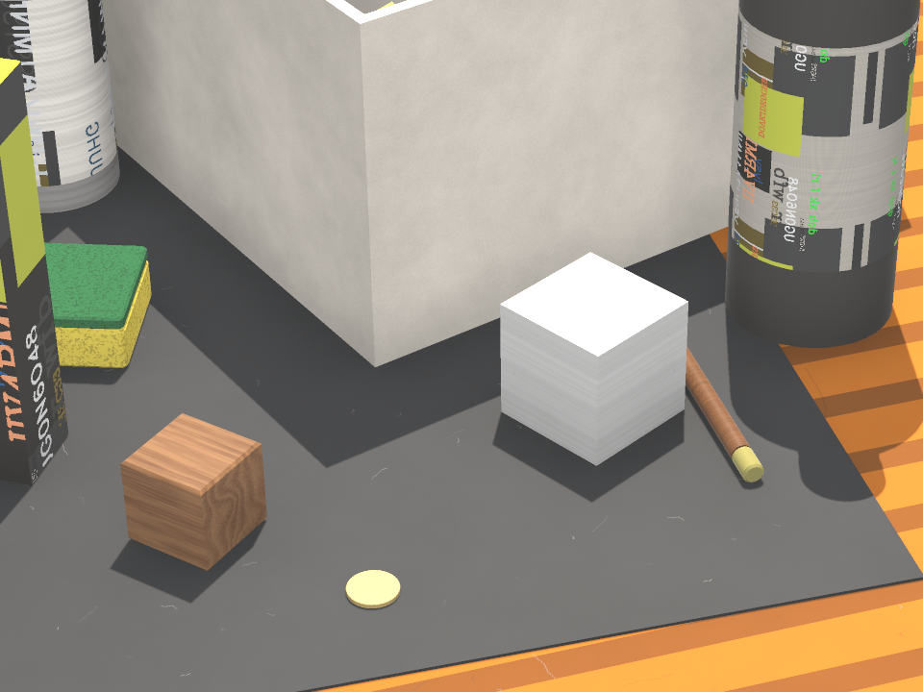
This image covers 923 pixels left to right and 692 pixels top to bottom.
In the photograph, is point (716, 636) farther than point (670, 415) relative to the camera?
No

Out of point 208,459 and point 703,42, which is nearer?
point 208,459

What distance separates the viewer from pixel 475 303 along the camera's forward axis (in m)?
1.17

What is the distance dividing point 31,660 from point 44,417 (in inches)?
5.07

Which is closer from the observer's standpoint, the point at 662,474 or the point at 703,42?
the point at 662,474

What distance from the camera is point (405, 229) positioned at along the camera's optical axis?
1127mm

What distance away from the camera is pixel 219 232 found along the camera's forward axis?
1249mm

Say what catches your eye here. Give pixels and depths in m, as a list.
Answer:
- coin (373, 589): 1.027 m

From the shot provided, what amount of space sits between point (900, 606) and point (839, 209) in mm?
191

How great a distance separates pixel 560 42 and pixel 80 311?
0.788 feet

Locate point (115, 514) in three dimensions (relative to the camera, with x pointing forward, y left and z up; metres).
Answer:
(1.073, 0.142, -0.069)

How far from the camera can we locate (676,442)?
1.11m

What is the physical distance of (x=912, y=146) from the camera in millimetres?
1308

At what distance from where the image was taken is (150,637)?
3.311 ft

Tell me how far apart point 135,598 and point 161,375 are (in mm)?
152

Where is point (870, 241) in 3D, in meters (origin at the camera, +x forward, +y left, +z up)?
(1.137, -0.178, 0.045)

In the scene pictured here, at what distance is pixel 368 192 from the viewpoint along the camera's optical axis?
3.625 feet

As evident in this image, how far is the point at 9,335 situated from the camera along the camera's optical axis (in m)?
1.05
